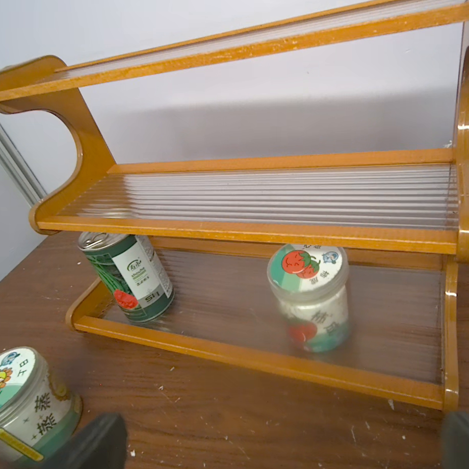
Next: overall length of the green can at (126, 262). Roughly is fine.
Approximately 5 inches.
Which has the larger distance to the camera, the sunflower jar at (14, 411) or the green can at (126, 262)?
The green can.
